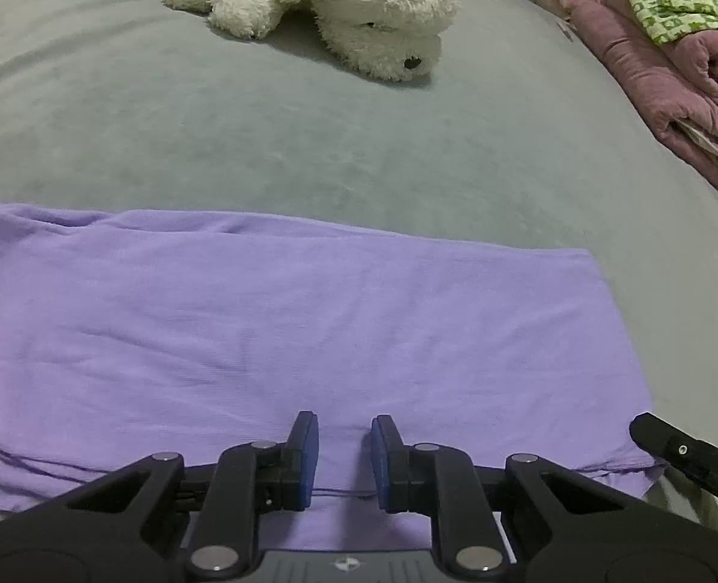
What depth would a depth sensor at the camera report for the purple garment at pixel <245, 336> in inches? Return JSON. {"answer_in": 6.8}
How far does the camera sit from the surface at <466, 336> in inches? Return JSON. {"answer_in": 8.5}
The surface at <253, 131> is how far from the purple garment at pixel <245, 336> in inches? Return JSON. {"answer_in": 5.9}
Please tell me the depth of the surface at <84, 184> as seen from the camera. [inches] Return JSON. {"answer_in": 7.7}
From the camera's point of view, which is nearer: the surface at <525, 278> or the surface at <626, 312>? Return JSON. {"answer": "surface at <525, 278>"}
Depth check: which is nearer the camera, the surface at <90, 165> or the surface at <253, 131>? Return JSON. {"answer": "surface at <90, 165>"}
